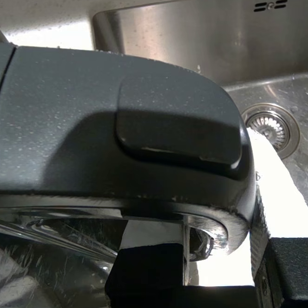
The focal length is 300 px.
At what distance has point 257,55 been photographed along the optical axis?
1.588 ft

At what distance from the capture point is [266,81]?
54.9cm

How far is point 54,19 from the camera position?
1.254ft

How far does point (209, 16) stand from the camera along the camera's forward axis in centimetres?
40.7

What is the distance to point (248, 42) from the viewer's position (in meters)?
0.46

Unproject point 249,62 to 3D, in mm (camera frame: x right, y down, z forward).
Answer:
(161, -155, 495)

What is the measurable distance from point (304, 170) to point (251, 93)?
0.17 m

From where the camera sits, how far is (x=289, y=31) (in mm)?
442

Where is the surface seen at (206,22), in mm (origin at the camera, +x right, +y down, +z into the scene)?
(74, -183, 416)

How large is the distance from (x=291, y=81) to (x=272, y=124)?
91mm

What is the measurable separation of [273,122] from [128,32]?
0.995ft

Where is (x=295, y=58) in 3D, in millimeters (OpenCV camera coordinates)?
(245, -166, 501)

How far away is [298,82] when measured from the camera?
54.7 cm

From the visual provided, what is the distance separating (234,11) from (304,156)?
0.902 feet

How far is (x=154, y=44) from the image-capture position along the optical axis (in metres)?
0.43

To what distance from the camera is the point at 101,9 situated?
15.69 inches
